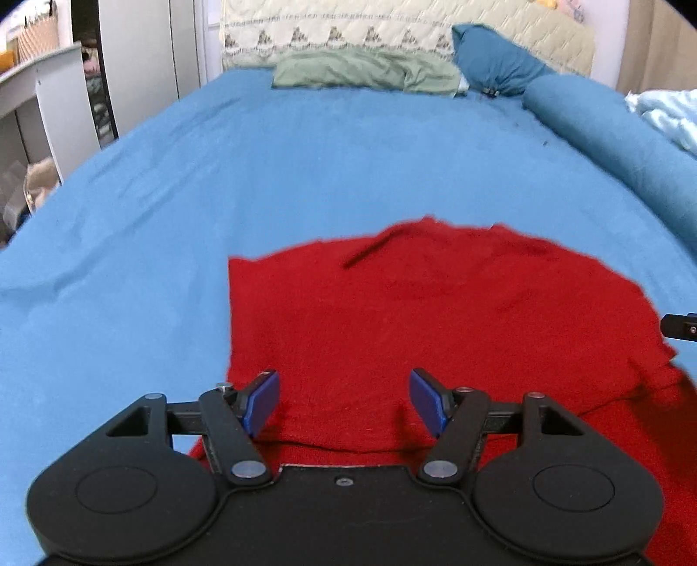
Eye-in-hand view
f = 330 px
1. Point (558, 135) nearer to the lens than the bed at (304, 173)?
nope
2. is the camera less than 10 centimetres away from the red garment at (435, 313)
nope
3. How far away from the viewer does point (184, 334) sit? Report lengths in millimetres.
215 millimetres
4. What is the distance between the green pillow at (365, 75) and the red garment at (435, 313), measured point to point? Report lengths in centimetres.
94.3 centimetres
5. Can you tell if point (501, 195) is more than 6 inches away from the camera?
yep
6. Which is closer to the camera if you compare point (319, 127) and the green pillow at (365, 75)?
point (319, 127)
